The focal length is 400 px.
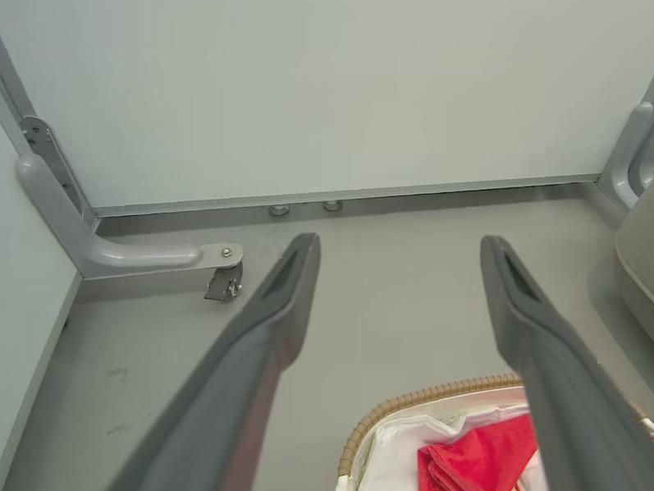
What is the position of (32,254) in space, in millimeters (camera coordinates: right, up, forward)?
(-325, -10, 490)

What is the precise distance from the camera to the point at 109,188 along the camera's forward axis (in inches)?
25.76

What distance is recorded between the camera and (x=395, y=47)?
537 millimetres

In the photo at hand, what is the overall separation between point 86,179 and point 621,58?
86.2cm

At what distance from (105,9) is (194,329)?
42.1 centimetres

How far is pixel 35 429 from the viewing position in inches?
20.78

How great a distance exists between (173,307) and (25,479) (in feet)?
0.83

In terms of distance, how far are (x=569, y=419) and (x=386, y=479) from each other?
0.37m

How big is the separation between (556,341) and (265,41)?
544mm

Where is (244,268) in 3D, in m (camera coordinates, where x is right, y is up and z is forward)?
(-0.132, -0.037, 0.693)

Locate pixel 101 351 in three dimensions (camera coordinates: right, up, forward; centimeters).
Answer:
(-30.2, -14.3, 59.6)

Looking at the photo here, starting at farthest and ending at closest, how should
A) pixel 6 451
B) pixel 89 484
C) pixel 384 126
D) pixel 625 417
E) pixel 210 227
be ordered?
pixel 210 227 → pixel 384 126 → pixel 89 484 → pixel 6 451 → pixel 625 417

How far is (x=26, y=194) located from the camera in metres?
0.48

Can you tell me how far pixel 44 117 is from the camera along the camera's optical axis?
1.854 ft

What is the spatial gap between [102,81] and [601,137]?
816 mm

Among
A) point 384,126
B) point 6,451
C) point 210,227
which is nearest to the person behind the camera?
point 6,451

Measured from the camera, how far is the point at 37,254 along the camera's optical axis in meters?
0.50

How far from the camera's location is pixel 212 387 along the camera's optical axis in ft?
0.23

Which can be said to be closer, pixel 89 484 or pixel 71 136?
pixel 89 484

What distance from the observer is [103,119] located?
22.68 inches

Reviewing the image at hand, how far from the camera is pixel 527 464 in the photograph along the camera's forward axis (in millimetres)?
353

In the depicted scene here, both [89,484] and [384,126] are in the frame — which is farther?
[384,126]

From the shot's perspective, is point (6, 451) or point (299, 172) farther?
point (299, 172)
